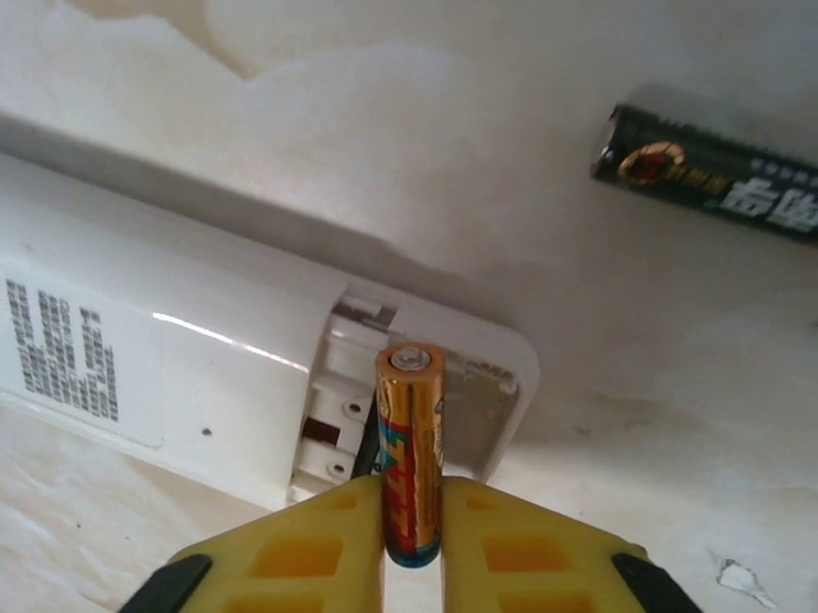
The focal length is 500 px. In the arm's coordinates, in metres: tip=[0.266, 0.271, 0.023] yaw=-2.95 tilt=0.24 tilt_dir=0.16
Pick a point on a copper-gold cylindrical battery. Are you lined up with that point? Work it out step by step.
Copper-gold cylindrical battery: pixel (409, 447)
Going straight down, the gripper lands at: (412, 501)
Gap right in the image ≈ 0.002 m
Gap up in the image ≈ 0.021 m
Image right, in the arm's axes = (cos(yaw), sin(yaw)) = (cos(-2.95), sin(-2.95)) = (-0.982, -0.190)
Image up, in the arm's axes = (-sin(yaw), cos(yaw)) = (0.190, -0.982)
Move = gap right × image right + gap up × image up = 0.002 × (-0.982, -0.190) + 0.021 × (0.190, -0.982) = (0.002, -0.021) m
Goal = tip + move = (0.266, 0.271) + (0.002, -0.021) = (0.268, 0.250) m
Length of the move = √(0.002² + (-0.021)²) = 0.021 m
Lined up (within 0.02 m)? 0.021 ≥ 0.02, so no
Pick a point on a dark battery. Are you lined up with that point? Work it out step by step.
Dark battery: pixel (716, 173)
Going straight down, the gripper lands at: (412, 501)
Gap right in the image ≈ 0.038 m
Gap up in the image ≈ 0.061 m
Image right, in the arm's axes = (cos(yaw), sin(yaw)) = (cos(-2.95), sin(-2.95)) = (-0.982, -0.190)
Image up, in the arm's axes = (-sin(yaw), cos(yaw)) = (0.190, -0.982)
Move = gap right × image right + gap up × image up = 0.038 × (-0.982, -0.190) + 0.061 × (0.190, -0.982) = (-0.026, -0.067) m
Goal = tip + move = (0.266, 0.271) + (-0.026, -0.067) = (0.240, 0.204) m
Length of the move = √((-0.026)² + (-0.067)²) = 0.072 m
Lined up (within 0.02 m)? 0.072 ≥ 0.02, so no
